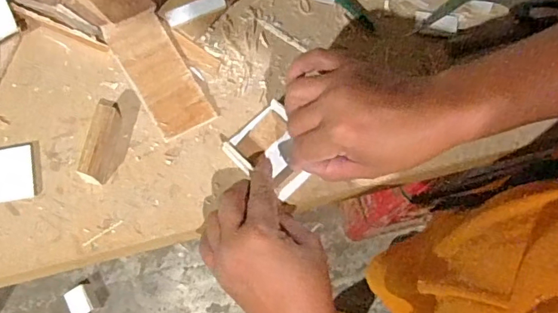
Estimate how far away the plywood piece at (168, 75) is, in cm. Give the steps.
Endpoints: (126, 19), (192, 128)
Actual size ≈ 11.9 cm
Size in pixels = sqrt((192 - 126)^2 + (128 - 19)^2) = 127 px
Focal length ≈ 470 px
Distance from the camera = focal length * actual size / size in pixels = 470 * 11.9 / 127 = 44.0 cm
